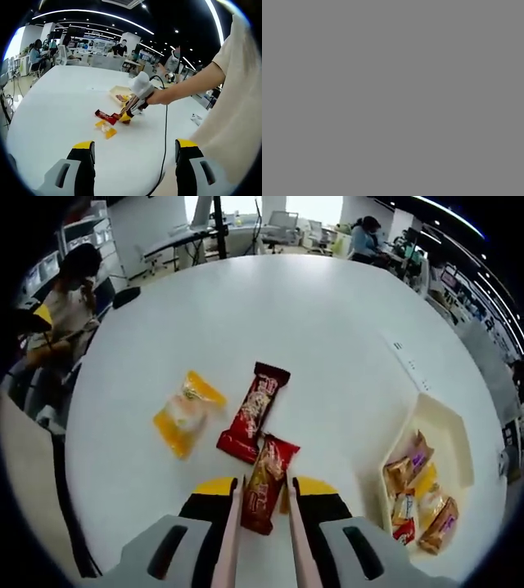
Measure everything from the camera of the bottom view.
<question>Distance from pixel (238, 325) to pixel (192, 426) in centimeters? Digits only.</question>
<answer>15.6</answer>
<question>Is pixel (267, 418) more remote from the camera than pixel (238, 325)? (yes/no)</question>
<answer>No.</answer>
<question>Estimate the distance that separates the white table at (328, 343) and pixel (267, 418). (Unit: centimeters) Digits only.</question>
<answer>13.4</answer>
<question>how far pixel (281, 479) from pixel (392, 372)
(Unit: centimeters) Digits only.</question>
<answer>20.9</answer>
